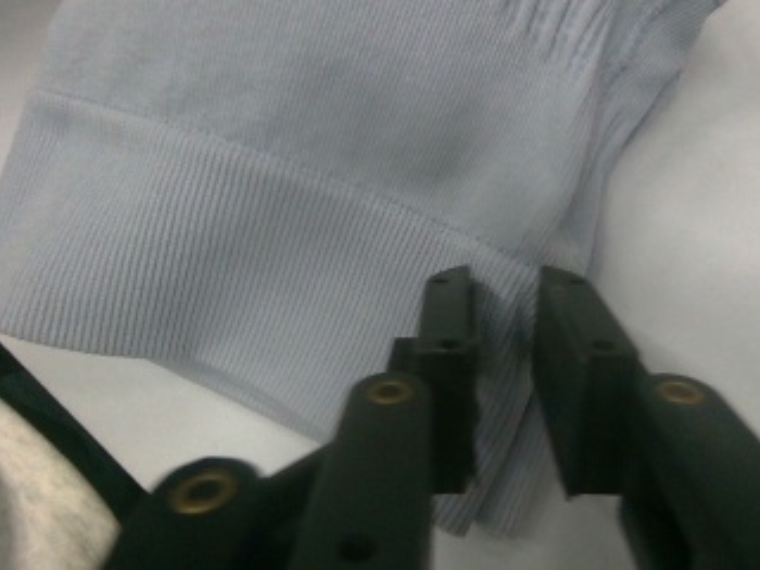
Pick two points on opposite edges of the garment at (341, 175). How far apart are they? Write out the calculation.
Actual size ≈ 11.7 cm
Endpoints: (42, 64), (587, 267)
Size in the image = sqrt((587 - 42)^2 + (267 - 64)^2) = 582 px
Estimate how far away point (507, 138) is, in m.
0.101
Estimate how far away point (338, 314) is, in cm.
9.9
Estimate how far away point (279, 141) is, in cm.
9.2
